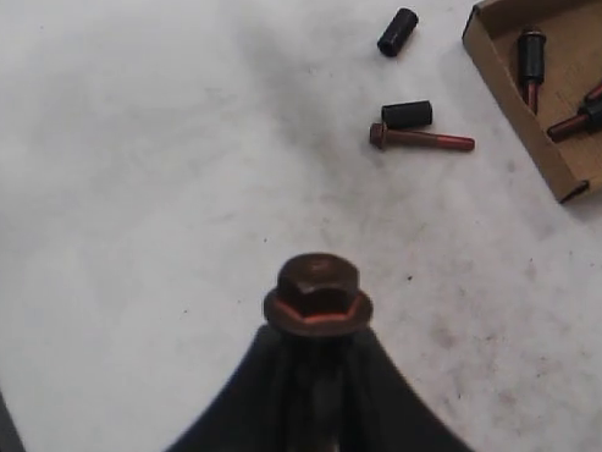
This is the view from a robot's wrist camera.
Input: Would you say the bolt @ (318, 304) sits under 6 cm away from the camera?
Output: no
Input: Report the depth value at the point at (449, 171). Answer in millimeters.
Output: 417 mm
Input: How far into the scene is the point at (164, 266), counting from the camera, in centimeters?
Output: 39.8 cm
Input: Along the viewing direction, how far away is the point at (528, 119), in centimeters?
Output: 40.0 cm
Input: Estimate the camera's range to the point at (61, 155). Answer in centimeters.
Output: 42.4 cm
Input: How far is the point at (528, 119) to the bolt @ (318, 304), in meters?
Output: 0.344 m
